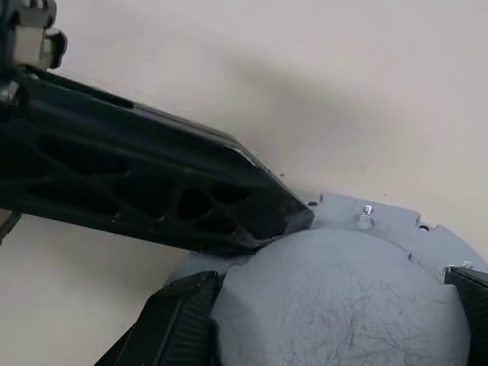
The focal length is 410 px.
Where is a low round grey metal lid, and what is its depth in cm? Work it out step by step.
Location: (344, 338)
Edges: (221, 364), (467, 325)
Span in the image = sqrt((467 - 221)^2 + (364 - 325)^2) = 249 px
True span: about 5.2 cm
Depth = focal length * true span / span in the image = 410 * 5.2 / 249 = 8.6 cm
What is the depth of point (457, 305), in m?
0.088
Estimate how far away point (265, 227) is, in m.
0.103
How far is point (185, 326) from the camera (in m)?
0.074
